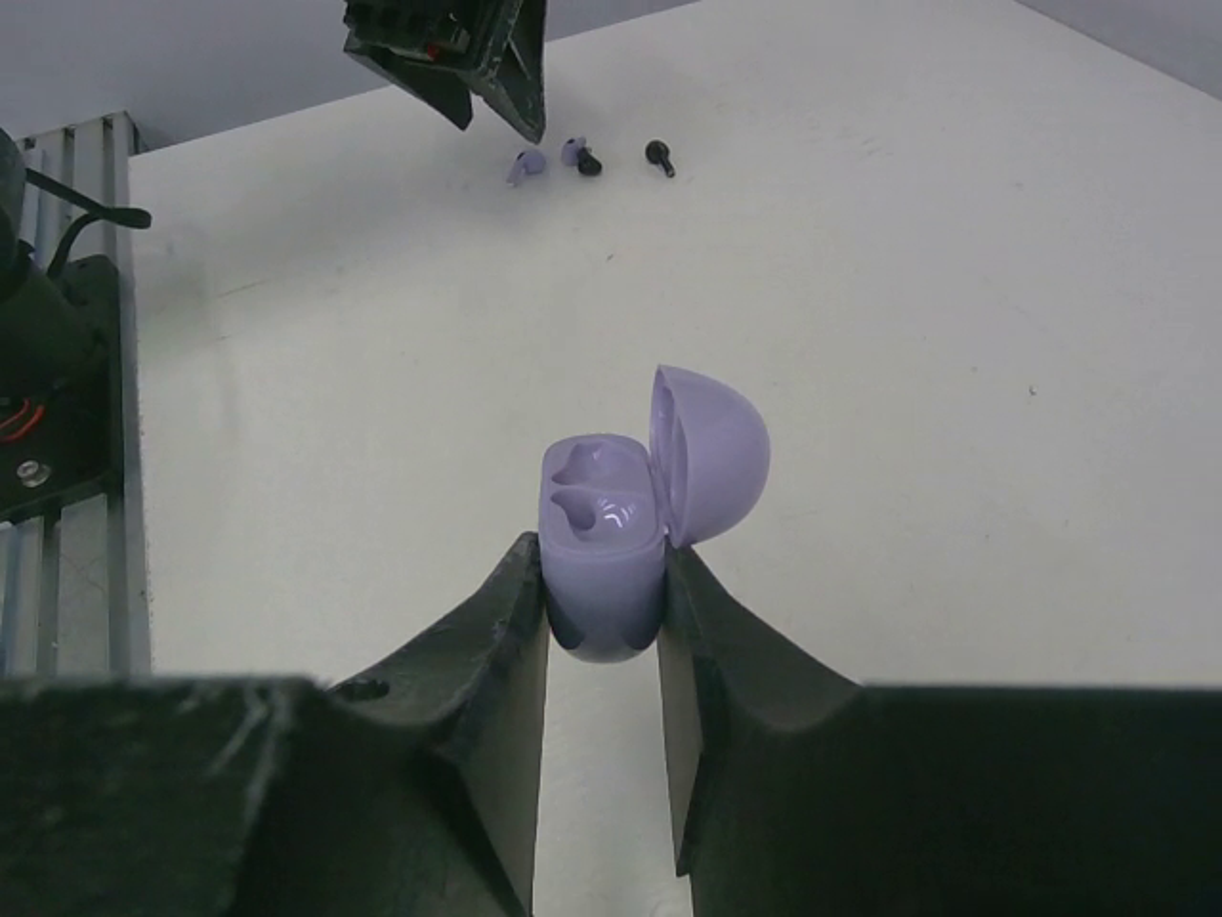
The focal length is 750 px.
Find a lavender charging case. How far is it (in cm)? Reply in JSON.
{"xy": [617, 497], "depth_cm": 12.4}
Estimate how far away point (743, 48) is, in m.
0.587
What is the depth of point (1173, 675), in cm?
26.9
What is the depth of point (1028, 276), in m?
0.405
